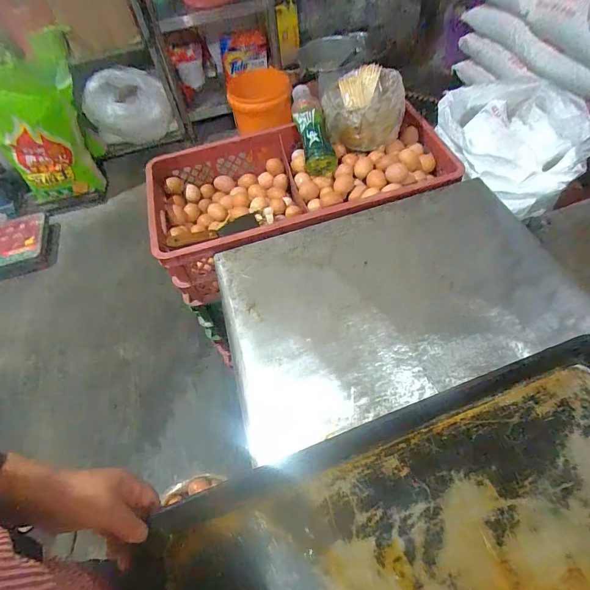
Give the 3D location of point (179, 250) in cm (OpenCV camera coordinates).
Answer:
(-22.1, -8.5, 69.5)

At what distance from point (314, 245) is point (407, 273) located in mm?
169

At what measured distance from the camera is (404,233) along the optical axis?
2.157 feet

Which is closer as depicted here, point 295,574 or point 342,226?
point 295,574

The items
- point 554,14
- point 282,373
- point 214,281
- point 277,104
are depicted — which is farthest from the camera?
point 277,104

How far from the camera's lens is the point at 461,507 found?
0.399 metres

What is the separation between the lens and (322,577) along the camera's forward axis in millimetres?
374

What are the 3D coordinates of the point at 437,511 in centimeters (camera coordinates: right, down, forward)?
(15.7, 23.9, 40.1)

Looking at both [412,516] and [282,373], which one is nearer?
[412,516]

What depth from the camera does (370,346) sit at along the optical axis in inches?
21.03

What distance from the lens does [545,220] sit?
2.221 feet

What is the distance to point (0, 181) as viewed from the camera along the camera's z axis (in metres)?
1.688

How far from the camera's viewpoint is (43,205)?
5.916 feet

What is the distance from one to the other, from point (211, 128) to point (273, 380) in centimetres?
232.7

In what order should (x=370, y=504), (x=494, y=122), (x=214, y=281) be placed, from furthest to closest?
(x=494, y=122), (x=214, y=281), (x=370, y=504)

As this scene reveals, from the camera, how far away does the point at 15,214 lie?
1.759 m

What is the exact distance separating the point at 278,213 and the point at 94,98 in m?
1.288

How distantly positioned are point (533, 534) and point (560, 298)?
13.30 inches

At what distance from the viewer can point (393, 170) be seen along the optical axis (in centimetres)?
77.7

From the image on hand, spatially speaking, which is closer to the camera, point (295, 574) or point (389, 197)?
point (295, 574)

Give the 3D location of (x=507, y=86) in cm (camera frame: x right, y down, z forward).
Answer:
(55.6, -54.5, 94.9)

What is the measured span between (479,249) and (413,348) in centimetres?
23.8

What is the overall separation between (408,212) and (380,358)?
12.41 inches
